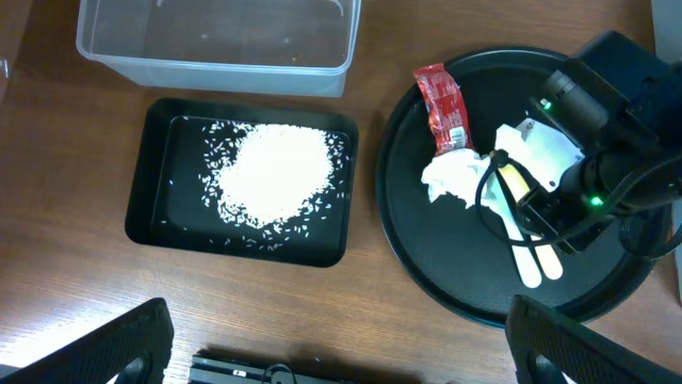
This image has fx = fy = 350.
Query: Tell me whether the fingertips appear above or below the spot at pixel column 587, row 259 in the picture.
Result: Below.
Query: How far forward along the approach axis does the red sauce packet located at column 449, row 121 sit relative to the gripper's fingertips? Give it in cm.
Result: About 35.9 cm.
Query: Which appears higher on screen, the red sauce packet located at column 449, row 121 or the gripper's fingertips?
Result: The red sauce packet located at column 449, row 121.
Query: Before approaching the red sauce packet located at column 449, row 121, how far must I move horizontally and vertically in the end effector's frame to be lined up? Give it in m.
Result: Right 0.134 m, then down 0.039 m.
